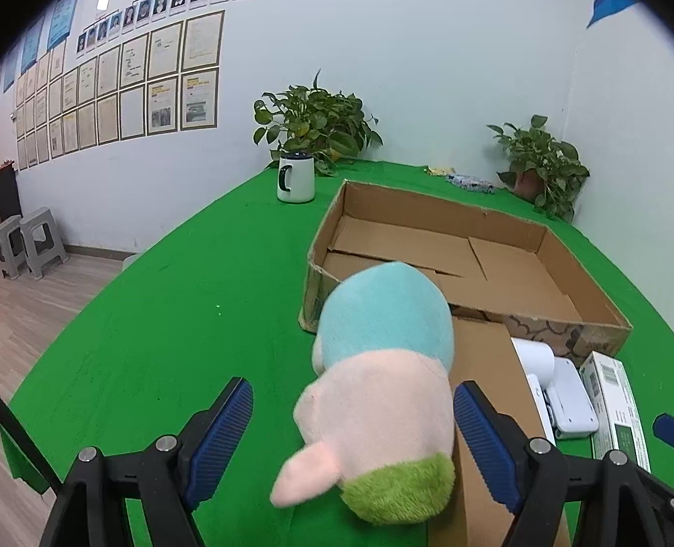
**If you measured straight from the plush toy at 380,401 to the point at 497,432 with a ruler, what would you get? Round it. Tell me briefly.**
From the plush toy at 380,401 to the point at 497,432 it is 7 cm.

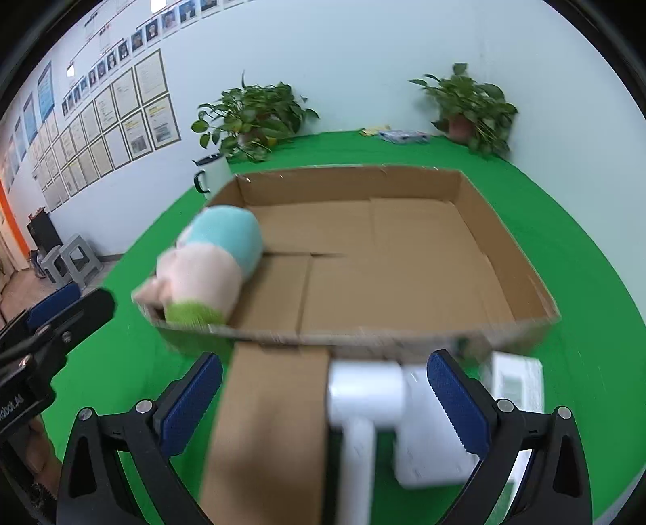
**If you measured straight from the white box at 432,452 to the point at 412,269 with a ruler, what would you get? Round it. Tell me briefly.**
From the white box at 432,452 to the point at 412,269 it is 23 cm.

